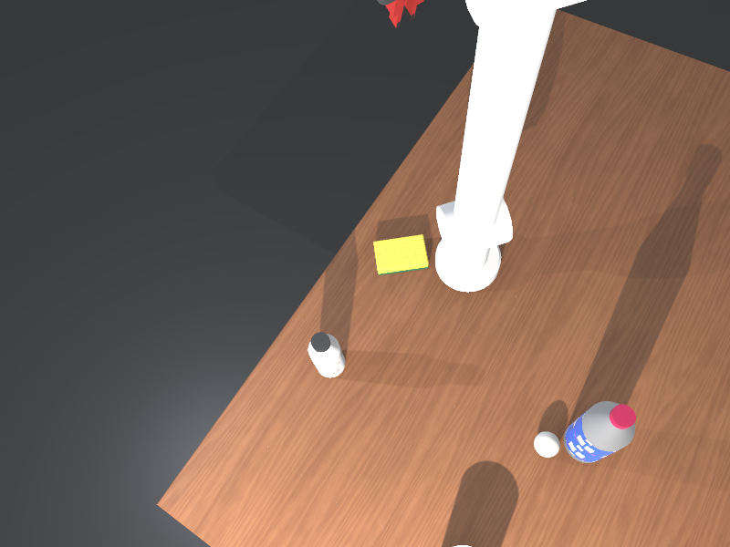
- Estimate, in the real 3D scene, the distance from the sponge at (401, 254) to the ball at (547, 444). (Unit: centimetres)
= 41.1
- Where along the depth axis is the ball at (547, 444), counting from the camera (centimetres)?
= 94.3
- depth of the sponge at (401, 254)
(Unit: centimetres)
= 111.8
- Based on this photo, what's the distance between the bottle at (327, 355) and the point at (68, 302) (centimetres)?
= 157.7
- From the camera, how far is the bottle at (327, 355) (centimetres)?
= 96.7
